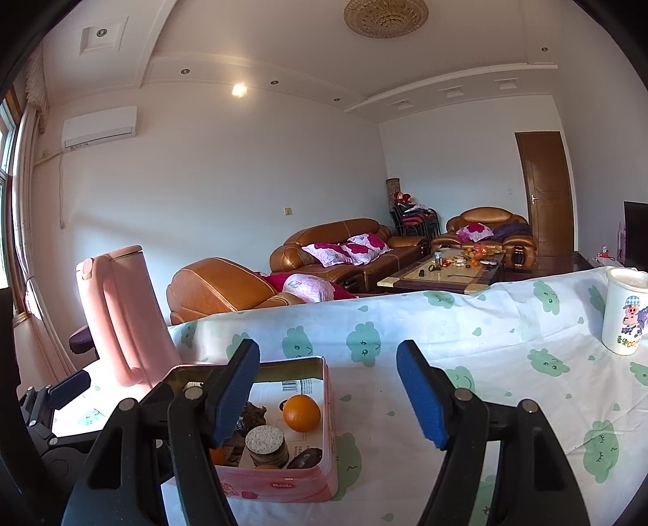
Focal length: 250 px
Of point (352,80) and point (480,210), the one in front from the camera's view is point (352,80).
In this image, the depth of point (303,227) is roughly 3.1 m.
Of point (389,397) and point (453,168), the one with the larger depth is point (453,168).
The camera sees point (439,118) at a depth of 3.5 m.
